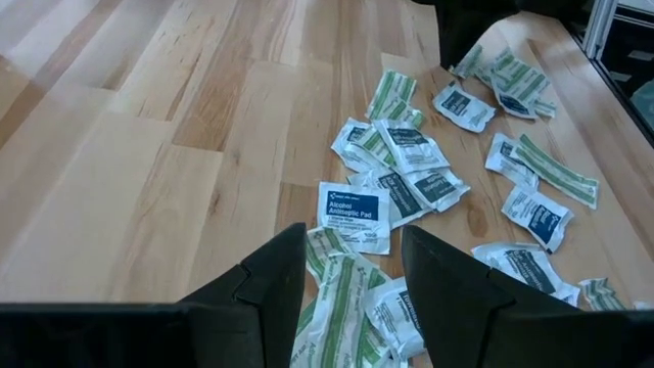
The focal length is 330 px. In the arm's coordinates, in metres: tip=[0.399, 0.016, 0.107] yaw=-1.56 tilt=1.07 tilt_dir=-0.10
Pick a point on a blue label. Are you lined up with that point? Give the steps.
Blue label: pixel (358, 205)
Where the gripper would land if it went straight down: (314, 333)
Offset right in the image ≈ 0.028 m
Offset up in the image ≈ 0.089 m
Image right, in the arm's axes = (cos(yaw), sin(yaw)) = (cos(-1.56), sin(-1.56)) = (0.011, -1.000)
Image up, in the arm's axes = (-sin(yaw), cos(yaw)) = (1.000, 0.011)
Move = offset right × image right + offset up × image up = 0.028 × (0.011, -1.000) + 0.089 × (1.000, 0.011) = (0.089, -0.027) m
New position = tip + move = (0.399, 0.016) + (0.089, -0.027) = (0.488, -0.011) m
Distance to move = √(0.089² + (-0.027)²) = 0.093 m
Lined up (within 0.02 m)? 0.093 ≥ 0.02, so no
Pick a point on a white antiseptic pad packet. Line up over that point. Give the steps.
White antiseptic pad packet: pixel (529, 209)
Where the gripper would land if it went straight down: (314, 333)
Offset right in the image ≈ 0.176 m
Offset up in the image ≈ 0.108 m
Image right, in the arm's axes = (cos(yaw), sin(yaw)) = (cos(-1.56), sin(-1.56)) = (0.011, -1.000)
Image up, in the arm's axes = (-sin(yaw), cos(yaw)) = (1.000, 0.011)
Move = offset right × image right + offset up × image up = 0.176 × (0.011, -1.000) + 0.108 × (1.000, 0.011) = (0.110, -0.175) m
New position = tip + move = (0.399, 0.016) + (0.110, -0.175) = (0.509, -0.159) m
Distance to move = √(0.110² + (-0.175)²) = 0.207 m
Lined up already (within 0.02 m)? 0.207 ≥ 0.02, so no
